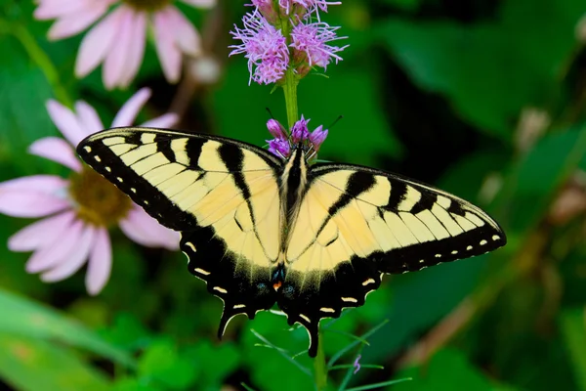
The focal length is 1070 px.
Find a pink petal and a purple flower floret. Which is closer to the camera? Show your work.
Pink petal: pixel (119, 51), depth ≈ 32.6 cm
Purple flower floret: pixel (262, 49), depth ≈ 22.0 cm
Comparison: 22.0 < 32.6
Closer to the camera: purple flower floret
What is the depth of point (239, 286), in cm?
24.6
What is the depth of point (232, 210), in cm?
24.9
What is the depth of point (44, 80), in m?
0.306
